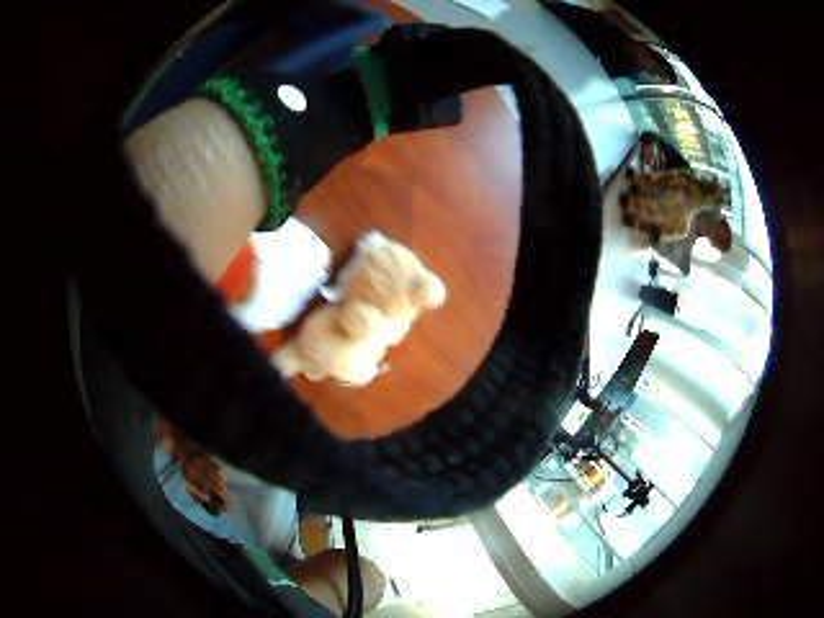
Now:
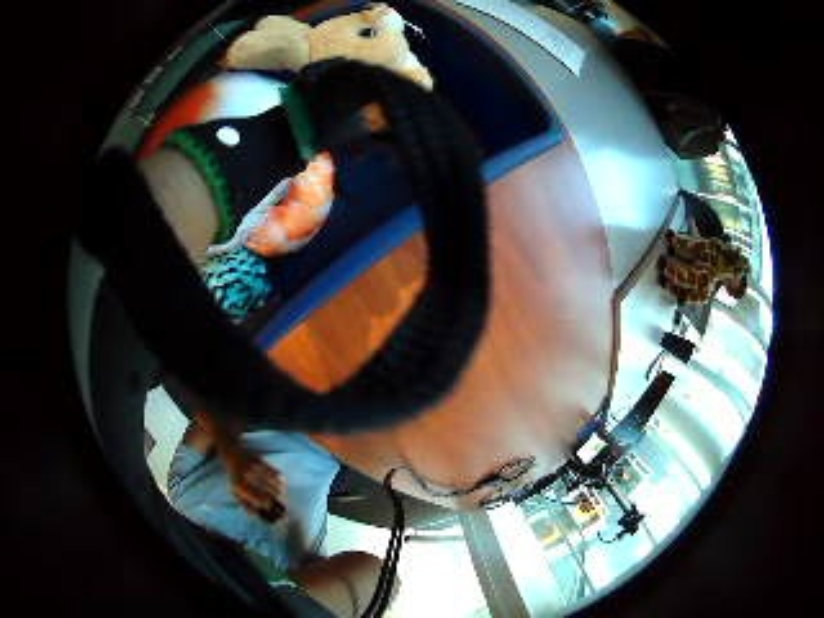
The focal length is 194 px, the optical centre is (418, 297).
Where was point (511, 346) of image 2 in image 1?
hidden
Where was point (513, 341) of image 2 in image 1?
hidden
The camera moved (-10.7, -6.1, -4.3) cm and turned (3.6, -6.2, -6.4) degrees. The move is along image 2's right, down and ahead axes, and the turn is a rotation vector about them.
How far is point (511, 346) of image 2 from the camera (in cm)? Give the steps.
In image 1: hidden, so can't triangulate
Depth by eye: about 26.1 cm
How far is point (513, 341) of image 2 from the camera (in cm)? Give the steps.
In image 1: hidden, so can't triangulate
Depth by eye: about 25.9 cm
